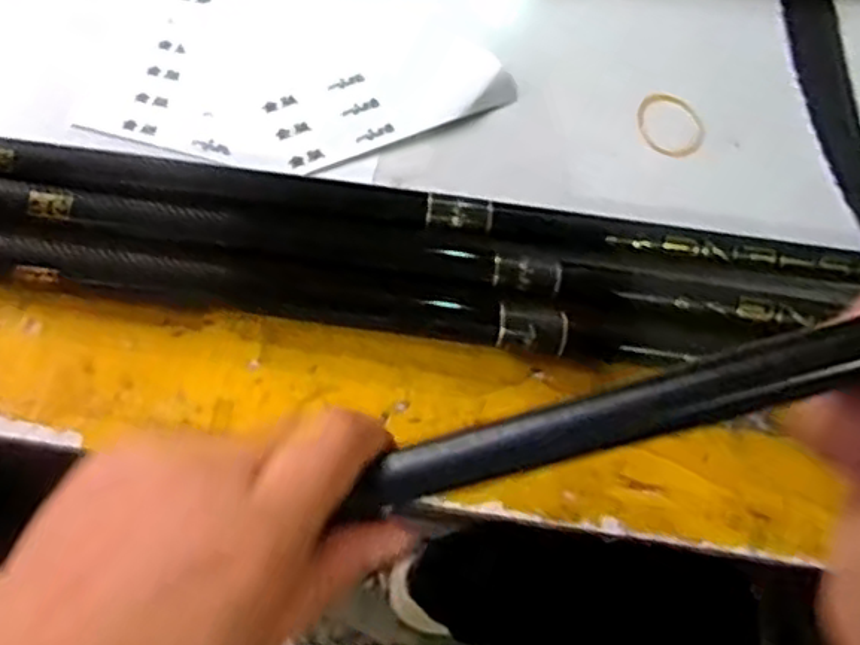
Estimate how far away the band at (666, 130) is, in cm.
47.7
